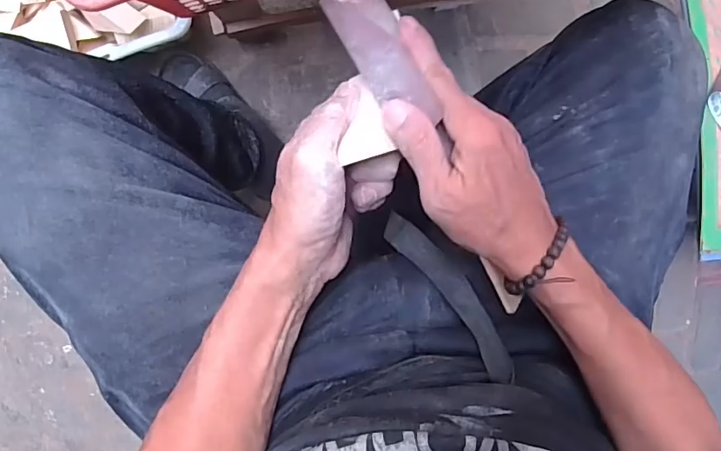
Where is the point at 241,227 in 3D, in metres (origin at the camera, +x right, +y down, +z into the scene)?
(-0.083, 0.000, 0.371)

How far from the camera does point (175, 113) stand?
0.464 meters

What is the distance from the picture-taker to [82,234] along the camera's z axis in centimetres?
29.7

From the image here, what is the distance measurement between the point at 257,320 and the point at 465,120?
0.173 metres

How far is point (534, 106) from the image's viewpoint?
447 millimetres

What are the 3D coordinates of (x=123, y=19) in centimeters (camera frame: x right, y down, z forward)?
(-27.5, -26.6, 57.4)

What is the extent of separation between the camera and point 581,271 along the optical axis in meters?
0.317

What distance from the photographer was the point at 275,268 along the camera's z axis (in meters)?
0.311

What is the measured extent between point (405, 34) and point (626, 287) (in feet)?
0.875

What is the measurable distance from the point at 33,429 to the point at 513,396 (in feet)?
2.906

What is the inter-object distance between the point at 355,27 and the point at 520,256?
0.164 m

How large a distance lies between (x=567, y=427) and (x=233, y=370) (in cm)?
21.4

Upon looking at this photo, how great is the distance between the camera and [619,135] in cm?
39.8

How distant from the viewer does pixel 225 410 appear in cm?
31.4

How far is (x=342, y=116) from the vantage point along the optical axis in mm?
313

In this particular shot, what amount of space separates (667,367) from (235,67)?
0.647 metres

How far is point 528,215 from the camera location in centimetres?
31.2

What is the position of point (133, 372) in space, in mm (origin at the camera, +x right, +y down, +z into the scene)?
(-160, 100, 342)
